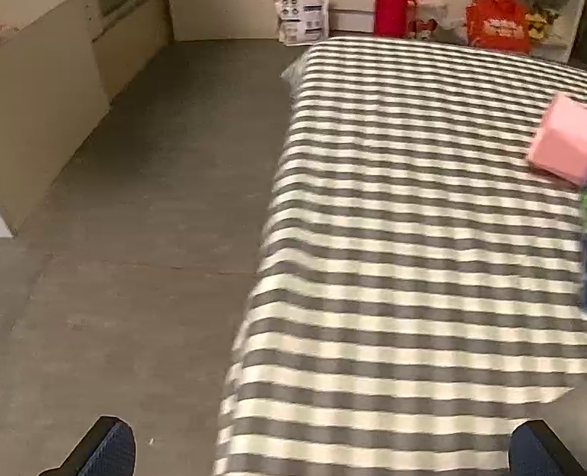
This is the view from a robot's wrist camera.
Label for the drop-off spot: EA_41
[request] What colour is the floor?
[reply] Grey
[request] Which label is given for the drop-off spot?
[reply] The drop-off spot is labelled EA_41.
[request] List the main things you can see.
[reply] Checked cloth, pink block-like object, grey floor, bags, gripper tips
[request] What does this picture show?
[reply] A surface covered with a dark and white checked cloth stands beside a grey floor, with a pink block-like object on the cloth and some bags and other items in the background.
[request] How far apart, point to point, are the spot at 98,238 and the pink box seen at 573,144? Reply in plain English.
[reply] The direct distance between the spot at 98,238 and the pink box seen at 573,144 works out to 99.7 cm.
